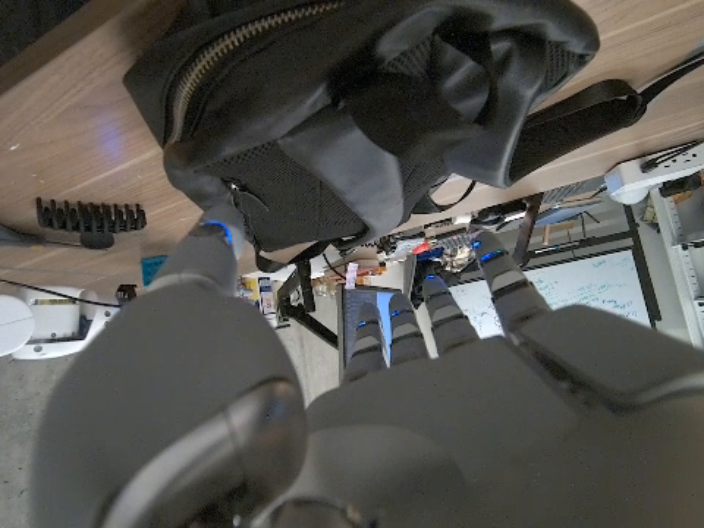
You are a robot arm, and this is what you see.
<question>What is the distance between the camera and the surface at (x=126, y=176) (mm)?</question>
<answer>389 millimeters or so.</answer>
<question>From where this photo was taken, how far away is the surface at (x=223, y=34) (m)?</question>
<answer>Estimated at 0.167 meters.</answer>
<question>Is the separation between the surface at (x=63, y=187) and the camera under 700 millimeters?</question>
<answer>yes</answer>
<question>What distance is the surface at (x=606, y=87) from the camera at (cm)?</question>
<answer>Around 39.7 centimeters.</answer>
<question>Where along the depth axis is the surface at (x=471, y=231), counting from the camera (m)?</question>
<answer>1.296 meters from the camera.</answer>
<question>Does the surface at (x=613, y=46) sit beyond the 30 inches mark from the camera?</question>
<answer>no</answer>
